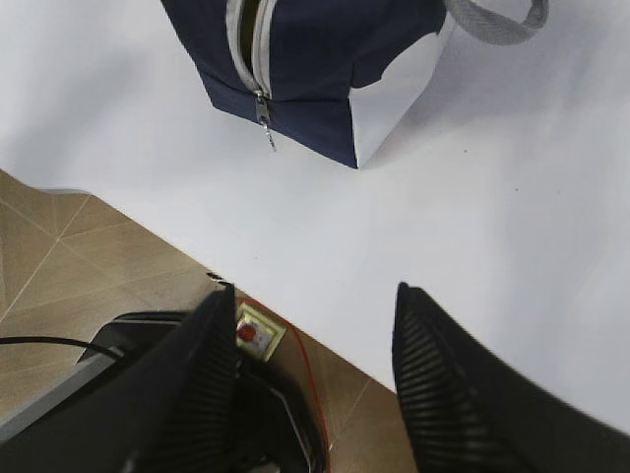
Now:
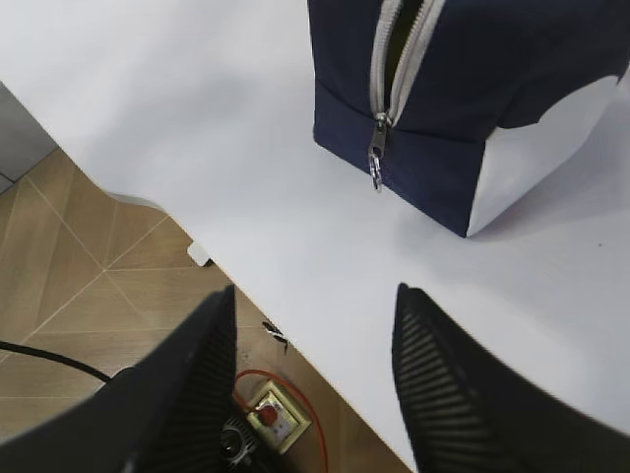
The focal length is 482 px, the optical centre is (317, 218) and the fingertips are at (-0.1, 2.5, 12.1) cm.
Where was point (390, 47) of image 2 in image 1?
[242, 39]
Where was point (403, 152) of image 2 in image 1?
[286, 116]
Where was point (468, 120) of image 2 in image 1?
[327, 86]
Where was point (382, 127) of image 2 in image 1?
[261, 101]
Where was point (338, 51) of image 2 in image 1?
[204, 47]
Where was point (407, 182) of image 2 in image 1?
[298, 136]
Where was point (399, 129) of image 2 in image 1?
[275, 100]
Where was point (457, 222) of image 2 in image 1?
[346, 159]
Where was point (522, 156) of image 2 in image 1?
[380, 103]
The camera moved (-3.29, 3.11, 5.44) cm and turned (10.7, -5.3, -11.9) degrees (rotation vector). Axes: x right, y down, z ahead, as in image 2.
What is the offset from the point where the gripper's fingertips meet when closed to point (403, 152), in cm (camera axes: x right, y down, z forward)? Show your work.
Same point in image 1: (286, 116)
Lens distortion: small
Corrected for the turn = (286, 116) rotated by (-10.7, 5.3, 11.9) degrees = (343, 207)
Shift in x = 343 - 403 = -60 px
Pixels from centre = 343 - 317 = 26 px
Depth = (focal length * move right - pixels from centre * move ahead) / shift = (482 * (-3.29) - 26 * 5.44) / (-60) = (-1585.78 - 141.44) / (-60) = -1727.22 / (-60) = 28.8 cm
Right of the camera = (x - centre x) * depth / focal length = (403 - 317) * 28.8 / 482 = 5.1 cm
Down from the camera = (y - centre y) * depth / focal length = (152 - 218) * 28.8 / 482 = -3.9 cm
From the fingertips = (right, down, depth) - fingertips = (5.1, -3.9, 28.8) - (-0.1, 2.5, 12.1) = (5.2, -6.4, 16.7) cm
Is that point where the fingertips would close? no
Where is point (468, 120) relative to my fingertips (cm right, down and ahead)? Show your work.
Same point in image 1: (327, 86)
Lens distortion: small
Corrected for the turn = (327, 86) rotated by (-10.7, 5.3, 11.9) degrees = (388, 187)
Shift in x = 388 - 468 = -80 px
Pixels from centre = 388 - 317 = 71 px
Depth = (focal length * move right - pixels from centre * move ahead) / shift = (482 * (-3.29) - 71 * 5.44) / (-80) = (-1585.78 - 386.24) / (-80) = -1972.02 / (-80) = 24.7 cm
Right of the camera = (x - centre x) * depth / focal length = (468 - 317) * 24.7 / 482 = 7.7 cm
Down from the camera = (y - centre y) * depth / focal length = (120 - 218) * 24.7 / 482 = -5.0 cm
From the fingertips = (right, down, depth) - fingertips = (7.7, -5.0, 24.7) - (-0.1, 2.5, 12.1) = (7.8, -7.5, 12.6) cm
Is that point where the fingertips would close? no
